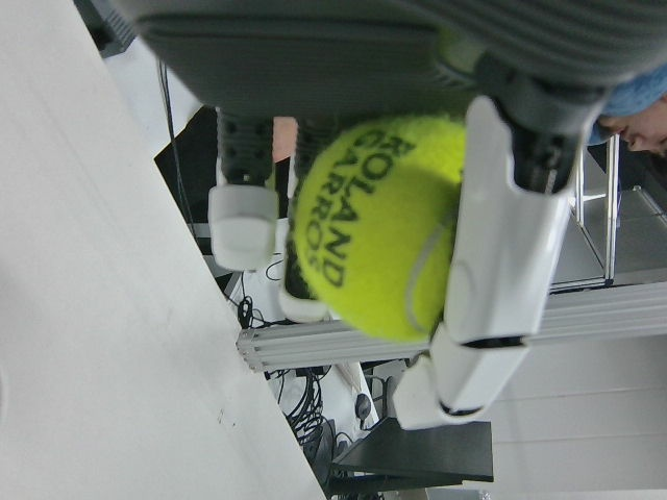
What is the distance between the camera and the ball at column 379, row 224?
100 millimeters.
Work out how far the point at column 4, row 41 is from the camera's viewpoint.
403 millimeters.
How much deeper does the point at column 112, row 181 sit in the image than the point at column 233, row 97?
410 millimeters.
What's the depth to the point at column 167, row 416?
534 millimeters.
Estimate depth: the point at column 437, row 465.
1011 millimeters.
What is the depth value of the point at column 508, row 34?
59 millimeters.
